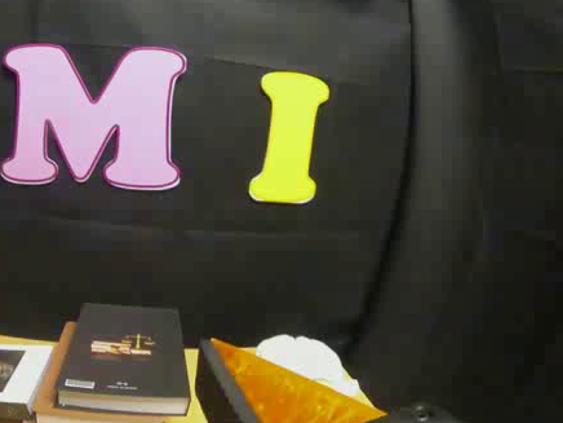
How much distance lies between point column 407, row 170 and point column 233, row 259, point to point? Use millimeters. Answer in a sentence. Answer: Point column 407, row 170 and point column 233, row 259 sit about 511 millimeters from each other.
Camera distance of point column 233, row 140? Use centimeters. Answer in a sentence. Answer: The range from the camera to point column 233, row 140 is 86.4 centimeters.
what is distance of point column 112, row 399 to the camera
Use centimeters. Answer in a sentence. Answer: The distance from the camera to point column 112, row 399 is 43.5 centimeters.
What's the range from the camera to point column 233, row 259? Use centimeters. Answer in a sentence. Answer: Seen from the camera, point column 233, row 259 lies at a depth of 92.4 centimeters.
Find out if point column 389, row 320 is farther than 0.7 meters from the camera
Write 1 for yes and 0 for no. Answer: 1
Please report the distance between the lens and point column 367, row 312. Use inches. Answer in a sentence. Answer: Point column 367, row 312 has a depth from the camera of 45.1 inches.
